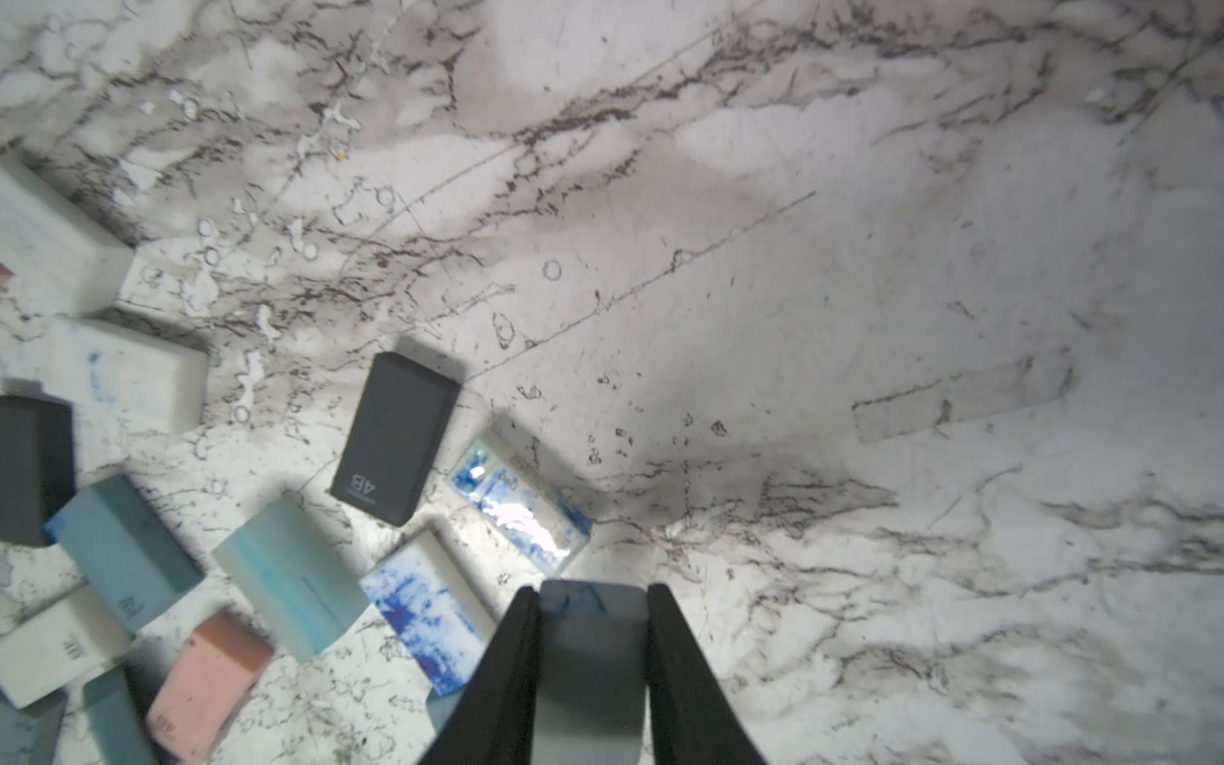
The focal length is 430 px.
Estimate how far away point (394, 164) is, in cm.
12.6
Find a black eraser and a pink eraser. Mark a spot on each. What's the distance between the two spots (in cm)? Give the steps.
Black eraser: pixel (405, 407), depth ≈ 12.6 cm
Pink eraser: pixel (223, 660), depth ≈ 14.2 cm
Gap across the image ≈ 10.4 cm
Depth gap = 14.2 - 12.6 = 1.6 cm
Straight-line distance = √(gap across the image² + depth gap²) = √(10.4² + 1.6²) = 10.5 cm
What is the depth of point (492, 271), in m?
0.128
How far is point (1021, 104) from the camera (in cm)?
11.1
